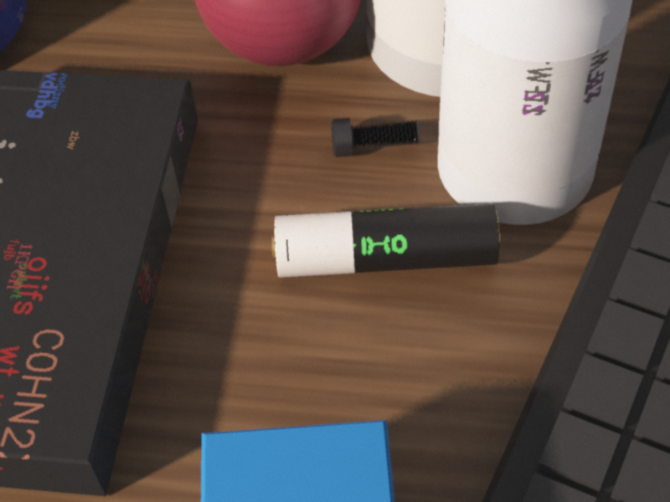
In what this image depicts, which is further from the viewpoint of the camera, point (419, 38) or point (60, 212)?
point (419, 38)

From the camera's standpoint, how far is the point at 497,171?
1.102 feet

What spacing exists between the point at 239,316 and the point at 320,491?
0.091m

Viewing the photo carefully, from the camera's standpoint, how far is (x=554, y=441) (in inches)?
11.47

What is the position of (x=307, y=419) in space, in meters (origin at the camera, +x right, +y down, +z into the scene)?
(-0.007, 0.047, 0.317)

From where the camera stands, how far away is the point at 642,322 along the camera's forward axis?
1.021ft

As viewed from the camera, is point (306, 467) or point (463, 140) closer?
point (306, 467)

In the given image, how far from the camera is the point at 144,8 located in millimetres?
419

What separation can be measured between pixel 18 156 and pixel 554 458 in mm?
183

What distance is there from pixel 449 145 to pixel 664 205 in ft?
0.215

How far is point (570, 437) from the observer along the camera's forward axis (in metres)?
0.292

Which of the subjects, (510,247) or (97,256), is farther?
(510,247)

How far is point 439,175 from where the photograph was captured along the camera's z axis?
0.367 meters

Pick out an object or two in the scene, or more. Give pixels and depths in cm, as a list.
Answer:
- bolt (370, 135): 36.6 cm

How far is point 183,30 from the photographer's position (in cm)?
41.1

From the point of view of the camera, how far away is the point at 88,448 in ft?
0.956

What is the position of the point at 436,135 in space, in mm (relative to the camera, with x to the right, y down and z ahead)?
(33, -38, 377)

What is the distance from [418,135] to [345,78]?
4.2 cm
